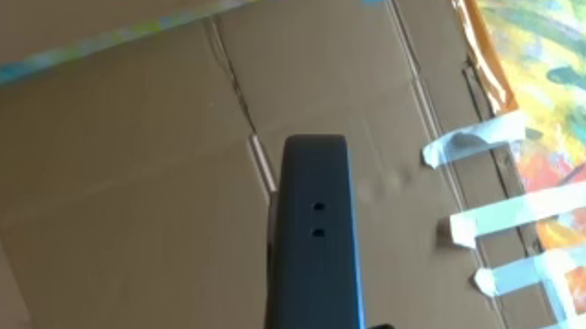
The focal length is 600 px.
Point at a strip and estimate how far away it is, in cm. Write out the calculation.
Position in the image: (471, 140)
Edges: (422, 156), (523, 123)
Apparent span = √((523 − 422)² + (156 − 123)²) = 106 px
True span ≈ 19.1 cm
Distance = focal length × true span ÷ apparent span = 600 × 19.1 ÷ 106 = 108.1 cm
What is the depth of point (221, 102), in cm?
98.9
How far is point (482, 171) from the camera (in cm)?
104.1
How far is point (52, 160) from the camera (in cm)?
95.9
